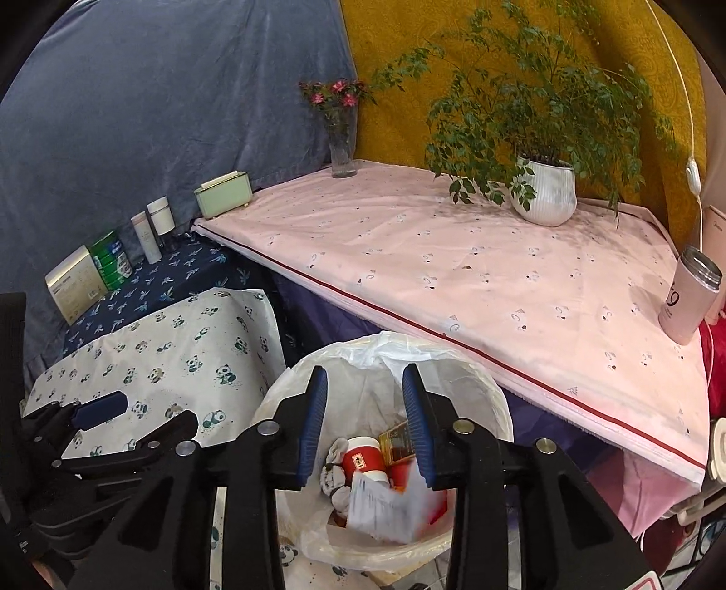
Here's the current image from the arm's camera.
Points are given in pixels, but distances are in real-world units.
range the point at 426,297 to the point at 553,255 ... 0.269 meters
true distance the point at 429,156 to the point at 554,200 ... 0.297 meters
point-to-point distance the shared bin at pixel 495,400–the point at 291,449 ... 0.229 meters
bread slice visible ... no
